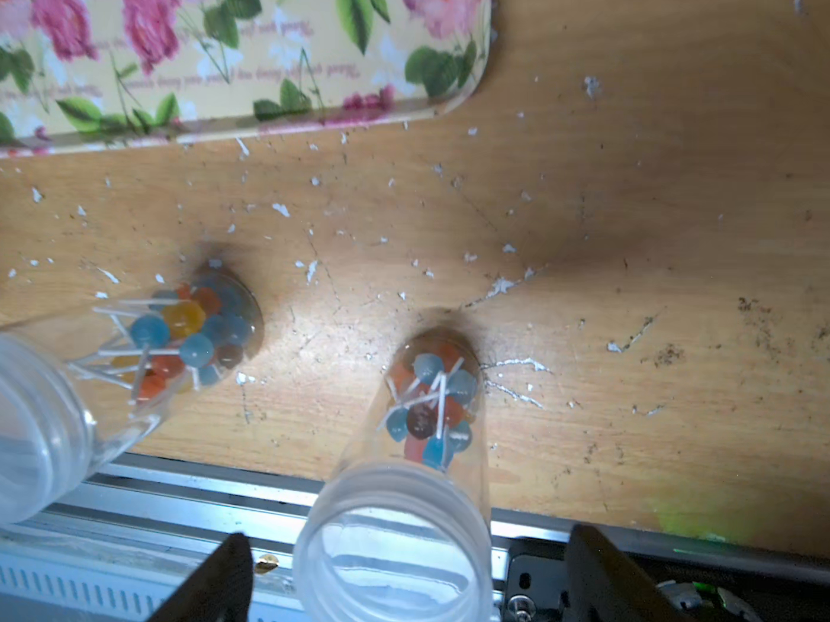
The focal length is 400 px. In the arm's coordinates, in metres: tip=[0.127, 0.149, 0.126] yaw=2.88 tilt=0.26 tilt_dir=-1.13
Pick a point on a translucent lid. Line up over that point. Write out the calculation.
Translucent lid: at (390, 611)
Where the gripper would land: (415, 504)
Offset right in the image ≈ -0.007 m
Offset up in the image ≈ -0.030 m
Image right, in the arm's axes = (cos(yaw), sin(yaw)) = (cos(2.88), sin(2.88)) = (-0.966, 0.259)
Image up, in the arm's axes = (-sin(yaw), cos(yaw)) = (-0.259, -0.966)
Move = offset right * image right + offset up * image up = -0.007 * (-0.966, 0.259) + (-0.030) * (-0.259, -0.966) = (0.015, 0.027) m
Target = tip + move = (0.127, 0.149) + (0.015, 0.027) = (0.142, 0.176) m
Length of the move = sqrt(0.015^2 + 0.027^2) = 0.031 m
Lined up to begin with (within 0.02 m)? 0.031 >= 0.02, so no
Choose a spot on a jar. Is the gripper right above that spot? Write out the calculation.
Jar: at (19, 406)
Where the gripper would land: (415, 504)
Offset right in the image ≈ -0.113 m
Offset up in the image ≈ 0.024 m
Image right, in the arm's axes = (cos(yaw), sin(yaw)) = (cos(2.88), sin(2.88)) = (-0.966, 0.259)
Image up, in the arm's axes = (-sin(yaw), cos(yaw)) = (-0.259, -0.966)
Move = offset right * image right + offset up * image up = -0.113 * (-0.966, 0.259) + 0.024 * (-0.259, -0.966) = (0.103, -0.052) m
Target = tip + move = (0.127, 0.149) + (0.103, -0.052) = (0.230, 0.097) m
Length of the move = sqrt(0.103^2 + (-0.052)^2) = 0.115 m
Lined up (within 0.02 m)? 0.115 >= 0.02, so no
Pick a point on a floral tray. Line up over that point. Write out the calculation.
Floral tray: at (42, 63)
Where the gripper would land: (415, 504)
Offset right in the image ≈ -0.204 m
Offset up in the image ≈ 0.140 m
Image right, in the arm's axes = (cos(yaw), sin(yaw)) = (cos(2.88), sin(2.88)) = (-0.966, 0.259)
Image up, in the arm's axes = (-sin(yaw), cos(yaw)) = (-0.259, -0.966)
Move = offset right * image right + offset up * image up = -0.204 * (-0.966, 0.259) + 0.140 * (-0.259, -0.966) = (0.161, -0.188) m
Target = tip + move = (0.127, 0.149) + (0.161, -0.188) = (0.288, -0.039) m
Length of the move = sqrt(0.161^2 + (-0.188)^2) = 0.248 m
Lined up to begin with (within 0.02 m)? 0.248 >= 0.02, so no
